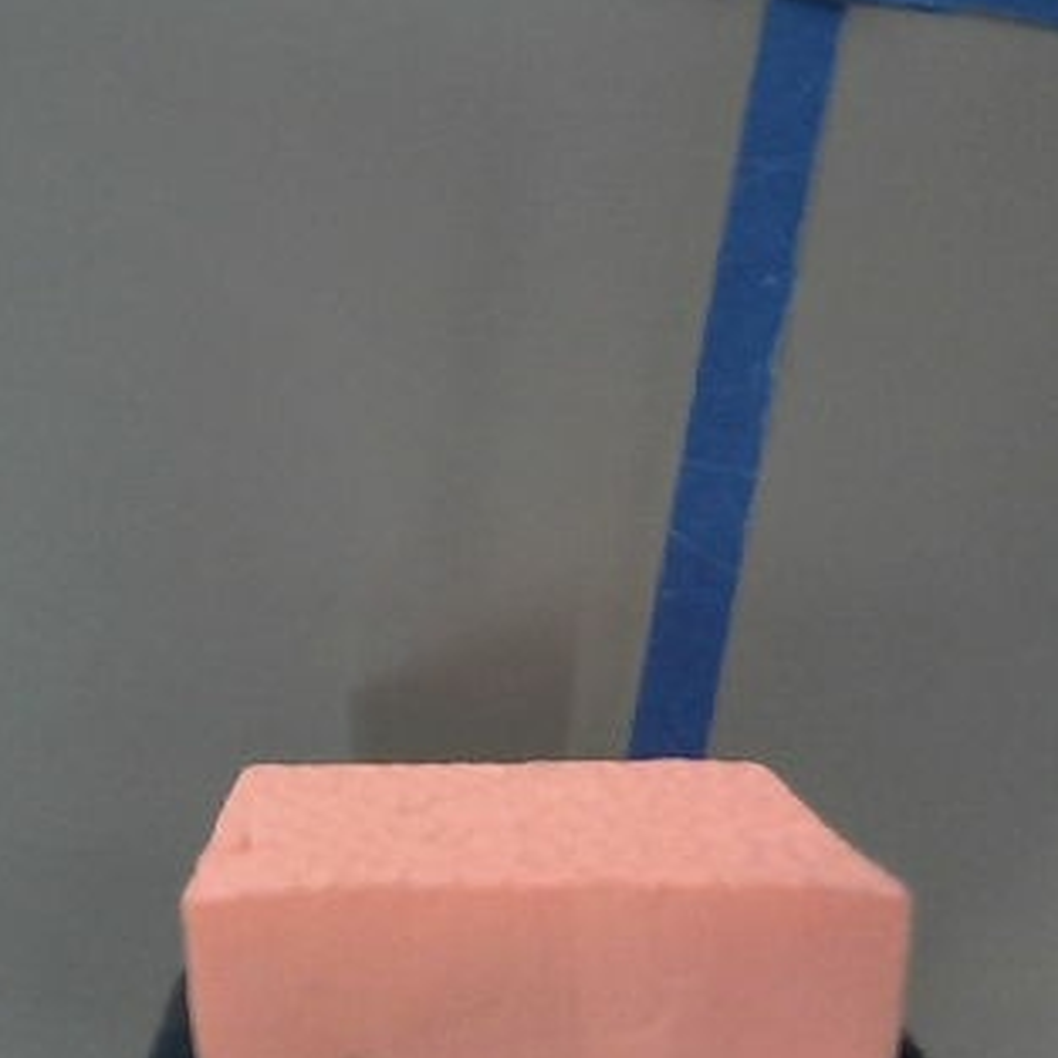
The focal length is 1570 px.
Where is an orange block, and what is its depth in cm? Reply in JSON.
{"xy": [545, 1025], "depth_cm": 12.2}
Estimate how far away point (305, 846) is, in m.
0.13
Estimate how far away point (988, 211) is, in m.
0.19
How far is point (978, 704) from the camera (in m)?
0.20
